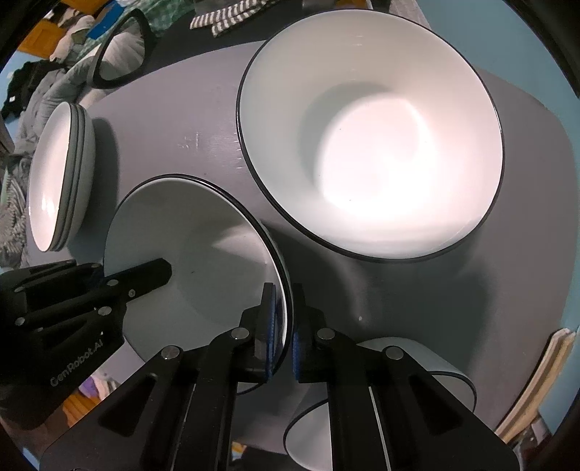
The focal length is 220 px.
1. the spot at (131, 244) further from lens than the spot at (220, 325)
no
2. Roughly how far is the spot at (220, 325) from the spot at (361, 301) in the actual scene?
9.2 cm or so.
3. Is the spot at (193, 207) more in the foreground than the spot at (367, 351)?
no
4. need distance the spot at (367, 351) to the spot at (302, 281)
It comes to 6.6 cm.
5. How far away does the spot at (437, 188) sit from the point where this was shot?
It's 8.7 cm away.
